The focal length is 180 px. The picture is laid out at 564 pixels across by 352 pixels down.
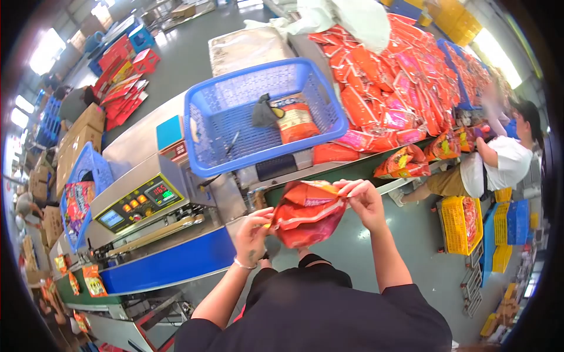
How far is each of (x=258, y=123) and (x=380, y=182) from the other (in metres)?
0.58

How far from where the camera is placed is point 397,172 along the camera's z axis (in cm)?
57.3

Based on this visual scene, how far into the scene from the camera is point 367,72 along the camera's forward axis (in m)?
0.62

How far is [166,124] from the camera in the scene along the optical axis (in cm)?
71.3

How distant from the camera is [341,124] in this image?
59.4 cm

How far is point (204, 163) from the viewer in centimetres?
62.0

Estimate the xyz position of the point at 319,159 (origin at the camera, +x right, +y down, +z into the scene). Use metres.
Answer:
(0.165, -0.081, 0.747)

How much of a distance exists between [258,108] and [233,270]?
663mm

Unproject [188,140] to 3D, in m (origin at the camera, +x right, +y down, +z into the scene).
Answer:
(-0.323, -0.134, 0.568)

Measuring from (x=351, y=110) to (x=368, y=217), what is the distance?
0.55 m

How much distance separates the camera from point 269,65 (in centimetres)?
65.4

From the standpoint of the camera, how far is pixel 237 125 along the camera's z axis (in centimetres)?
81.0

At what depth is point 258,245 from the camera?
14.30 inches

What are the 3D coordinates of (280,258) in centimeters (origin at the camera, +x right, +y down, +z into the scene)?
(-0.3, 67.9, 141.7)

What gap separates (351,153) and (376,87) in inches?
14.33

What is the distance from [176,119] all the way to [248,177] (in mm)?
459

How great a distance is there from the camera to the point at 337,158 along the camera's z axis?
2.375 ft

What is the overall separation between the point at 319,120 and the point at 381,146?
0.989 feet
